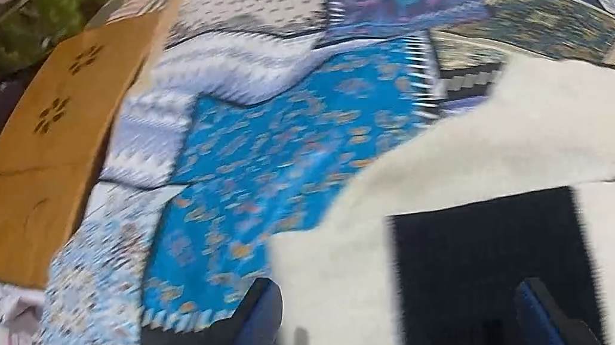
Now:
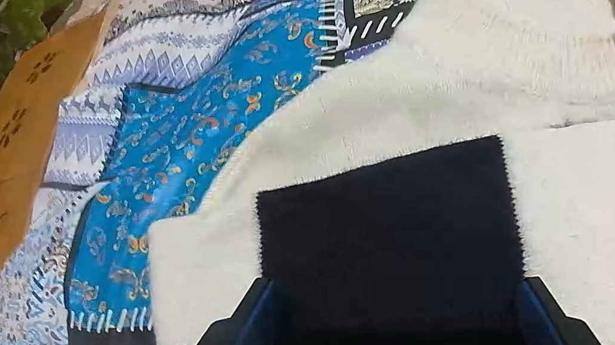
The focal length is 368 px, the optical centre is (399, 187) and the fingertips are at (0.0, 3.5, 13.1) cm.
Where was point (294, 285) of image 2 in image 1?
[422, 297]
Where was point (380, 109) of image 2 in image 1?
[482, 157]
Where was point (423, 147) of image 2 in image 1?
[516, 190]
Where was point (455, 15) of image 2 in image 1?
[536, 85]
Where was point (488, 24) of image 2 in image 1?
[560, 96]
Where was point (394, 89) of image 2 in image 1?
[492, 141]
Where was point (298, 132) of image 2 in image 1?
[413, 168]
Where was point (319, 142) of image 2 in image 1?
[432, 178]
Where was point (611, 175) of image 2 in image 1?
out of view
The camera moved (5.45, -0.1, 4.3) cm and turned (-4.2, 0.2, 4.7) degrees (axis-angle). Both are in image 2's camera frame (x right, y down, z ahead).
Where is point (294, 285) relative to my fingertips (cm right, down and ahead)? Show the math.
In image 1: (422, 297)
Lens distortion: small
Without the rotation = (422, 297) rotated by (4.2, -0.2, -4.7) degrees = (428, 266)
Disparity in x = 428 - 294 = 134 px
Pixels from centre = 428 - 399 = 29 px
Depth = (focal length * move right - pixels from centre * move ahead) / disparity = (368 * 5.45 - 29 * 4.3) / 134 = (2005.6 - 124.7) / 134 = 1880.9 / 134 = 14.0 cm
Right of the camera ≈ -4.2 cm
Down from the camera ≈ 3.9 cm
Offset = (right, down, depth) - fingertips = (-4.2, 3.9, 14.0) - (0.0, 3.5, 13.1) = (-4.2, 0.4, 0.9) cm
Would closing now pinch that exact spot? maybe
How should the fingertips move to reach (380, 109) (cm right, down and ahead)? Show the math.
In image 1: (482, 157)
Lens distortion: small
Without the rotation = (482, 157) rotated by (4.2, -0.2, -4.7) degrees = (478, 123)
Disparity in x = 478 - 380 = 98 px
Pixels from centre = 478 - 399 = 79 px
Depth = (focal length * move right - pixels from centre * move ahead) / disparity = (368 * 5.45 - 79 * 4.3) / 98 = (2005.6 - 339.7) / 98 = 1665.9 / 98 = 17.0 cm
Right of the camera = (x - centre x) * depth / focal length = (380 - 399) * 17.0 / 368 = -0.9 cm
Down from the camera = (y - centre y) * depth / focal length = (109 - 187) * 17.0 / 368 = -3.6 cm
Offset = (right, down, depth) - fingertips = (-0.9, -3.6, 17.0) - (0.0, 3.5, 13.1) = (-0.9, -7.1, 3.9) cm
Would closing now pinch that exact spot? no
